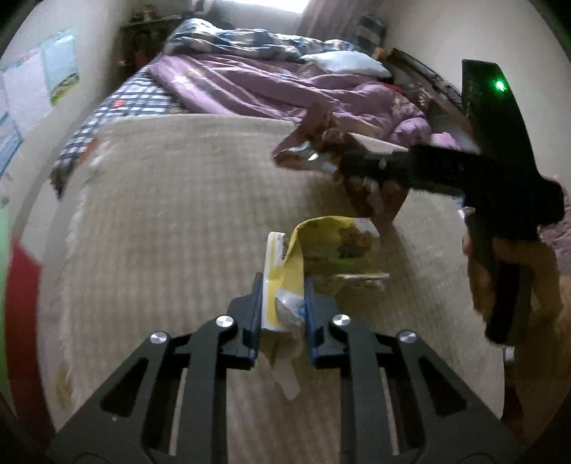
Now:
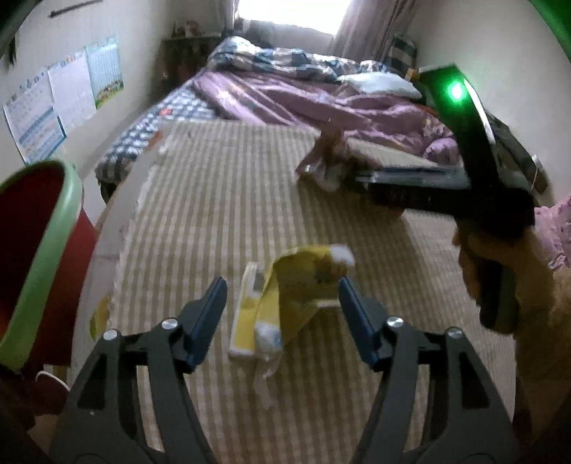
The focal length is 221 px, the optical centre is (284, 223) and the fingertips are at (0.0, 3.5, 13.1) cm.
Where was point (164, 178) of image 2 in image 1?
[98, 203]
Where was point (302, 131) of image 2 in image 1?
[264, 120]
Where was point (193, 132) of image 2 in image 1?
[132, 134]
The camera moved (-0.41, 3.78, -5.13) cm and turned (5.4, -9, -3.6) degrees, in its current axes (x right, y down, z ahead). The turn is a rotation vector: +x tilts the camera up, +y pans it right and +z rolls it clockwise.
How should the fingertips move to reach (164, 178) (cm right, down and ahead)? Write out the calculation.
Match in image 1: (98, 203)
Lens distortion: noticeable, but triangulation still works here
Without the rotation = (98, 203) rotated by (-5.4, 9, 3.6) degrees = (152, 216)
Shift in y = 216 - 178 = 38 px
Pixels from centre = 216 - 223 = -7 px
Depth = (focal length × move down - pixels from centre × move ahead) / shift = (221 × 3.78 - (-7) × (-5.13)) / 38 = (835.38 - 35.91) / 38 = 799.47 / 38 = 21.0 cm
Right of the camera ≈ -13.1 cm
Down from the camera ≈ -4.9 cm
From the fingertips = (right, down, depth) - fingertips = (-13.1, -4.9, 21.0) - (0.0, 3.5, 13.1) = (-13.1, -8.4, 7.9) cm
Is that point where the fingertips would close? no
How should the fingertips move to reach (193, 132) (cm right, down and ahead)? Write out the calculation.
Match in image 1: (132, 134)
Lens distortion: too large to triangulate
Depth by eye ≈ 27.4 cm
Right of the camera ≈ -12.9 cm
Down from the camera ≈ -13.0 cm
From the fingertips = (right, down, depth) - fingertips = (-12.9, -13.0, 27.4) - (0.0, 3.5, 13.1) = (-12.9, -16.5, 14.3) cm
Is that point where the fingertips would close? no
